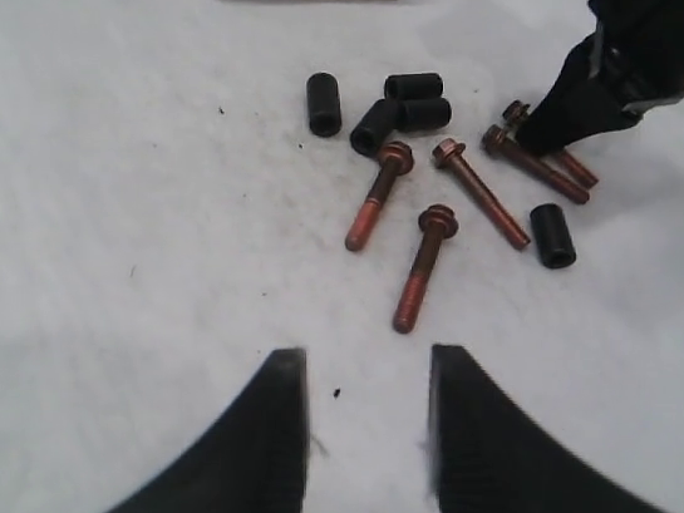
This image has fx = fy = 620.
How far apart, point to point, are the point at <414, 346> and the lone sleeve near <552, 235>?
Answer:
My estimate is 4.0 inches.
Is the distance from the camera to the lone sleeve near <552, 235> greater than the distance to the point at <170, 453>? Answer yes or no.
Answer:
yes
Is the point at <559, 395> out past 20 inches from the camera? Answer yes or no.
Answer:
no
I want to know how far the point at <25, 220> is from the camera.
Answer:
I'd estimate 8.9 inches.
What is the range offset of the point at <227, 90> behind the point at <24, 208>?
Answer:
The gap is 2.7 inches.
